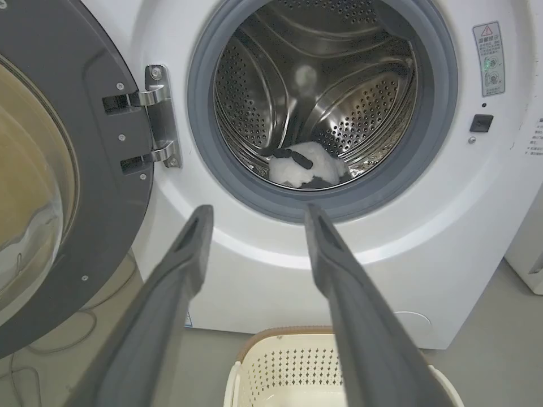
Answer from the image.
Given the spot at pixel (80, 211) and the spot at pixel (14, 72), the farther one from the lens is the spot at pixel (80, 211).
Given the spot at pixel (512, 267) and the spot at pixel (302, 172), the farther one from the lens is the spot at pixel (512, 267).
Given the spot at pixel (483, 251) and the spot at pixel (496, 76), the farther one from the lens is the spot at pixel (483, 251).
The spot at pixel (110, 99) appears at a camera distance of 30.4 cm.
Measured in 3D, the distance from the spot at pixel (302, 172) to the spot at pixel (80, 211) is 36.6 cm.
